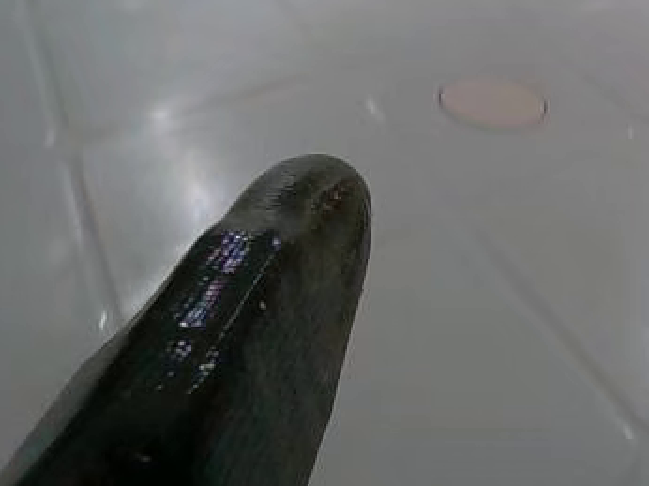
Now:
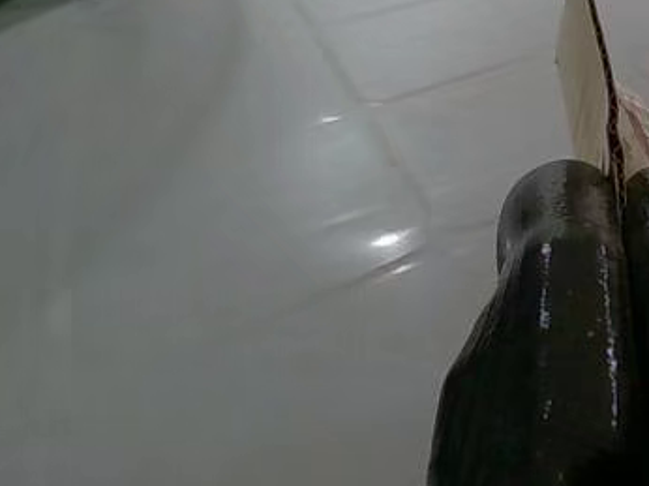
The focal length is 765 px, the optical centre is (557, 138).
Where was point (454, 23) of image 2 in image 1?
[226, 24]
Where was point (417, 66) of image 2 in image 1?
[160, 83]
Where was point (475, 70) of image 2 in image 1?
[234, 93]
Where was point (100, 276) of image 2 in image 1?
out of view
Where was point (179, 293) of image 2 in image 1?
out of view
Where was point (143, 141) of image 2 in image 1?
out of view
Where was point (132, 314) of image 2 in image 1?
out of view
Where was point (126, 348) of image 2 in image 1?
out of view
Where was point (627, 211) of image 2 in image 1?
on the gripper
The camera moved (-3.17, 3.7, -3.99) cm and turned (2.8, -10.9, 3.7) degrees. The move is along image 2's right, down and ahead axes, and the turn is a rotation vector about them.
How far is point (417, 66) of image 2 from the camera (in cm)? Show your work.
In image 1: (160, 83)
Lens distortion: small
Without the rotation = (160, 83) rotated by (-2.8, 10.9, -3.7) degrees = (329, 143)
Shift in x = 329 - 417 = -88 px
Pixels from centre = 329 - 557 = -228 px
Depth = (focal length × move right - pixels from centre × move ahead) / shift = (765 × (-3.17) - (-228) × (-3.99)) / (-88) = (-2425.05 - 909.72) / (-88) = -3334.77 / (-88) = 37.9 cm
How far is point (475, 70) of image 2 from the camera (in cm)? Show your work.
In image 1: (234, 93)
Lens distortion: small
Without the rotation = (234, 93) rotated by (-2.8, 10.9, -3.7) degrees = (394, 147)
Shift in x = 394 - 475 = -81 px
Pixels from centre = 394 - 557 = -163 px
Depth = (focal length × move right - pixels from centre × move ahead) / shift = (765 × (-3.17) - (-163) × (-3.99)) / (-81) = (-2425.05 - 650.37) / (-81) = -3075.42 / (-81) = 38.0 cm
